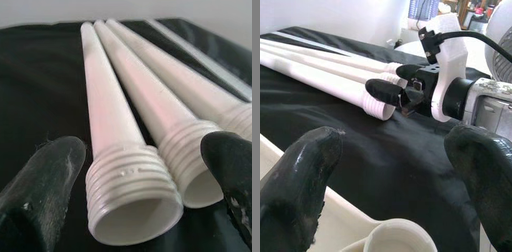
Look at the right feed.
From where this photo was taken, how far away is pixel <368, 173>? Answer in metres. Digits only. 0.241
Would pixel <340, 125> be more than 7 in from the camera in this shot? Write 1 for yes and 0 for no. 1
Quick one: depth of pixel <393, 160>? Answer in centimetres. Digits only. 26.2
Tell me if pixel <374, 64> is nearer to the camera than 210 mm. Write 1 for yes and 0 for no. 0
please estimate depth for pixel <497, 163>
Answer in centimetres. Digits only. 6.7
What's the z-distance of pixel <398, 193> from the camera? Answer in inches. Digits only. 8.9
